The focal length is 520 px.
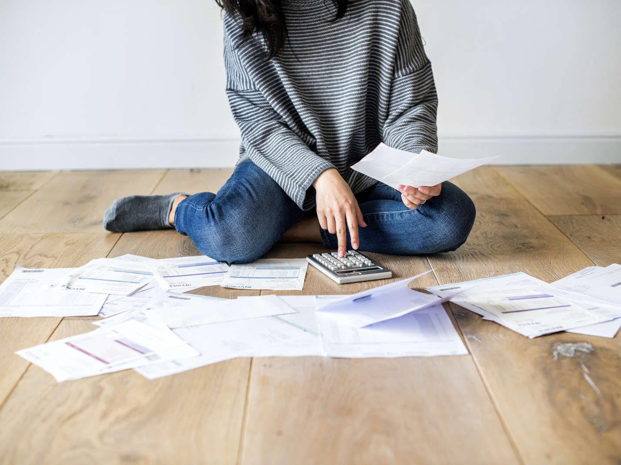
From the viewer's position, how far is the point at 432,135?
3.86 feet

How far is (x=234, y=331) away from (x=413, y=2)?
1524 mm

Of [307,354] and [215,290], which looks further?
[215,290]

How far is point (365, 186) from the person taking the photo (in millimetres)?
1275

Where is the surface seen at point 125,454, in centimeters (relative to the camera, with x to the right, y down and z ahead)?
(-22, 27, 62)

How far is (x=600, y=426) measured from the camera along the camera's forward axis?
654mm

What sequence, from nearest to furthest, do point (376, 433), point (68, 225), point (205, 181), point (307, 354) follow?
point (376, 433), point (307, 354), point (68, 225), point (205, 181)

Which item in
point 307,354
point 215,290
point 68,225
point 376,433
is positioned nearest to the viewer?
point 376,433

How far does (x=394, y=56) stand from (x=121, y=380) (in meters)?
0.88

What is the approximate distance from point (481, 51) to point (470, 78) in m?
0.10

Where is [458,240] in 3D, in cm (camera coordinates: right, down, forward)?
(34, 2, 118)

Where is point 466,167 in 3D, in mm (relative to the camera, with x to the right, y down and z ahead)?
(266, -112, 878)

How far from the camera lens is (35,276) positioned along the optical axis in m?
1.13

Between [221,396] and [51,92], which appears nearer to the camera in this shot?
[221,396]

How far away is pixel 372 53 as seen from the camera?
3.92ft

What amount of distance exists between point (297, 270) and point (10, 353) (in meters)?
0.56

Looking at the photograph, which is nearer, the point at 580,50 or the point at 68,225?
the point at 68,225

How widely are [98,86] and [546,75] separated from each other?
1.75 m

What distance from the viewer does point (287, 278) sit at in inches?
43.6

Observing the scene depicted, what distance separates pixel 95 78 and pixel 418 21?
126 centimetres

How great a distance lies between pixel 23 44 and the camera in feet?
6.50

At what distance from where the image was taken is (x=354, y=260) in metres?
1.14

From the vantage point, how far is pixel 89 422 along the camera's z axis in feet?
2.23
